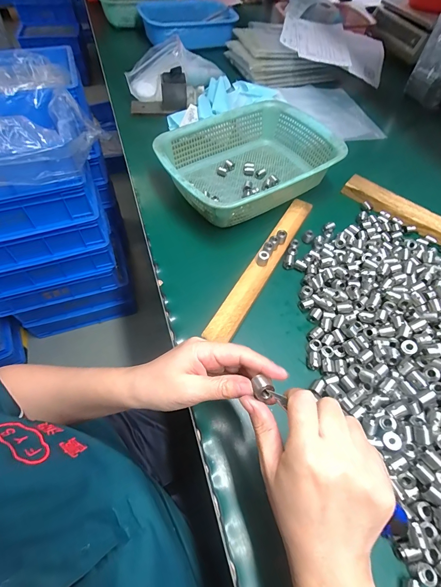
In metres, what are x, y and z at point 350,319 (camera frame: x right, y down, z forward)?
(0.176, 0.035, 0.407)

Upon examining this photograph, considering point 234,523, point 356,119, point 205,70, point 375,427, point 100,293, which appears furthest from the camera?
point 100,293

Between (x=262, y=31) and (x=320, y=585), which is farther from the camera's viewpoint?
(x=262, y=31)

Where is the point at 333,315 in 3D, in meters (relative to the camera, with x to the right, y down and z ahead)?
(0.154, 0.031, 0.407)

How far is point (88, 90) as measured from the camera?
2.225 m

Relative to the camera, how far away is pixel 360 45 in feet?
2.663

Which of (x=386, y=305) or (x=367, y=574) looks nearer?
(x=367, y=574)

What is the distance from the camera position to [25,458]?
0.213 metres

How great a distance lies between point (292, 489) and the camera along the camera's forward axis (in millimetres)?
203

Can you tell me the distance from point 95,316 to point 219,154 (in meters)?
0.852

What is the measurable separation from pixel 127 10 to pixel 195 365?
1209 mm

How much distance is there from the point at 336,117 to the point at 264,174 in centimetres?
41.6

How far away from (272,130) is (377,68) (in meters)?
0.437

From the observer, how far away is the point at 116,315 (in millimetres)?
1228

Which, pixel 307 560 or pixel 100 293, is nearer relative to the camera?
pixel 307 560

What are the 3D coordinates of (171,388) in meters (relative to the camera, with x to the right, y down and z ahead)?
(-0.041, 0.079, 0.250)

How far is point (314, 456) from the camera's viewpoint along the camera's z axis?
0.200 meters

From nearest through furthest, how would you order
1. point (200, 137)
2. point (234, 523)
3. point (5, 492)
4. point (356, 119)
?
point (5, 492)
point (234, 523)
point (200, 137)
point (356, 119)

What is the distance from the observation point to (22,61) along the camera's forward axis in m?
0.909

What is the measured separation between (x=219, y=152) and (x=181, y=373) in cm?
49.6

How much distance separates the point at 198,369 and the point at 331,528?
0.141 metres

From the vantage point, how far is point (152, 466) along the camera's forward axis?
1.478 feet

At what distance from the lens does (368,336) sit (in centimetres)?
37.8
